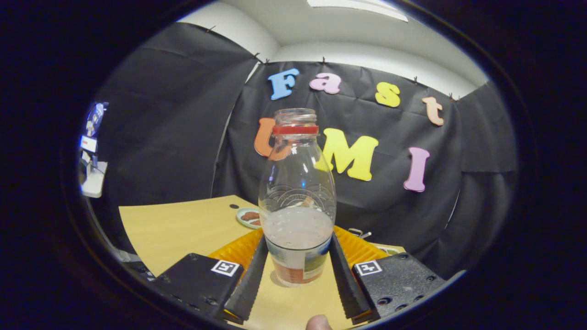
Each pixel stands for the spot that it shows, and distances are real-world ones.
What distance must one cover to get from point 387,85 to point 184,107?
1.51 meters

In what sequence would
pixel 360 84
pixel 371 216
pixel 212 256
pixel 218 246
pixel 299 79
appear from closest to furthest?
1. pixel 212 256
2. pixel 218 246
3. pixel 371 216
4. pixel 360 84
5. pixel 299 79

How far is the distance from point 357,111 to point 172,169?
4.374ft

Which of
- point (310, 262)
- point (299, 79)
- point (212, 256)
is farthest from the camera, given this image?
point (299, 79)

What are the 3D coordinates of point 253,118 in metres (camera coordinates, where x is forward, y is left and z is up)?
(1.069, 0.345, 0.467)

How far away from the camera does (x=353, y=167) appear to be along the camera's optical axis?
794 mm

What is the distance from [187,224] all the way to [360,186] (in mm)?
855

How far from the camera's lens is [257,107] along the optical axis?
1.08 metres

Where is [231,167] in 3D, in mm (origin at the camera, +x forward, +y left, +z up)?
(1058, 500, 33)

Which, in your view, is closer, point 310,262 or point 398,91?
point 310,262

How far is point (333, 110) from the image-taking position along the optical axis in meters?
0.89

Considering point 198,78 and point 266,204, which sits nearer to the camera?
point 266,204

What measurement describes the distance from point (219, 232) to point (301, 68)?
1.47 meters

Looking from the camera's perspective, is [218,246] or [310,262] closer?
[310,262]

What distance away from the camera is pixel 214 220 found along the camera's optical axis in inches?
21.72

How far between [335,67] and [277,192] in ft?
4.48

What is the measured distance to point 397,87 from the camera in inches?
30.39

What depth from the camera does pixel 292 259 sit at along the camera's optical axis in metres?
0.10

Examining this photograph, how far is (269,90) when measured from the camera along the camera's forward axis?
1.09m

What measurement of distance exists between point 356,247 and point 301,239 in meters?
0.04

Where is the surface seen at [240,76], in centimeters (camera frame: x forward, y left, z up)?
(105.3, 53.6, 100.9)

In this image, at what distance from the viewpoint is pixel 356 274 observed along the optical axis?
0.06 m

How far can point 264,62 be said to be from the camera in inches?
47.87
